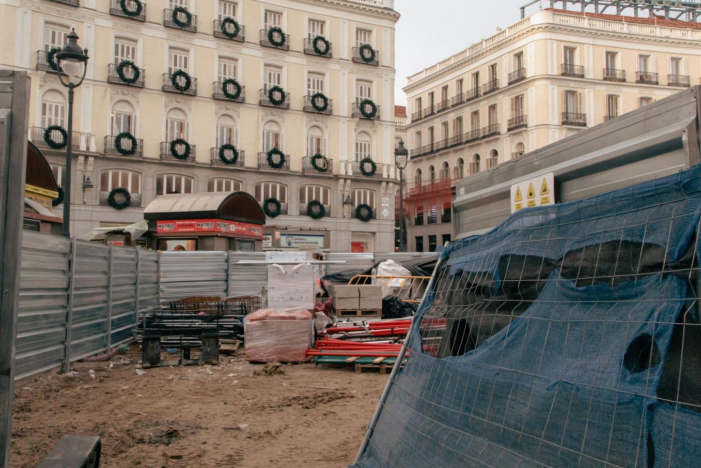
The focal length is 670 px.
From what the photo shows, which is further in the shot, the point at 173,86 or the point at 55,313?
the point at 173,86

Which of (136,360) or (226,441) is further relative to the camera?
(136,360)

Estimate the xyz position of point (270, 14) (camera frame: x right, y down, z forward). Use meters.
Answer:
(-4.75, -12.98, 38.81)

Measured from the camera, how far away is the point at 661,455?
2.36 meters

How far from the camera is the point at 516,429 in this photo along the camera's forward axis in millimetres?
3096

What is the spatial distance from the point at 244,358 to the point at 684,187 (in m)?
11.2

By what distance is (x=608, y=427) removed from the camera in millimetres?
2590

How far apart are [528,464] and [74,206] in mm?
31834

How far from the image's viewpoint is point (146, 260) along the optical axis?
16550 millimetres

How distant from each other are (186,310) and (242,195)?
10791 mm

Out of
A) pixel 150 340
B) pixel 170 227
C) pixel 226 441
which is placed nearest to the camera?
pixel 226 441

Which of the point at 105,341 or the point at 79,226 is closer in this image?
the point at 105,341

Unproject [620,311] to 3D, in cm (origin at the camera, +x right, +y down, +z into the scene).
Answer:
(111, 32, 281)

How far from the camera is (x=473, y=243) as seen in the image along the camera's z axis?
4.73m

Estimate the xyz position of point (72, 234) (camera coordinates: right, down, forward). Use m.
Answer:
(-14.59, 0.03, 34.18)

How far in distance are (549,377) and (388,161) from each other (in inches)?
1530

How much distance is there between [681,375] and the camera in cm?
242

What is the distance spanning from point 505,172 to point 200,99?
3222cm

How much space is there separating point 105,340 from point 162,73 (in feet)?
84.7

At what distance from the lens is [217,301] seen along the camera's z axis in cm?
1722

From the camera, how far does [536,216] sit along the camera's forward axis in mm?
3728

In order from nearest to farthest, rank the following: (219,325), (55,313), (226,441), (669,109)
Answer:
(669,109), (226,441), (55,313), (219,325)

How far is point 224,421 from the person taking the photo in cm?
764
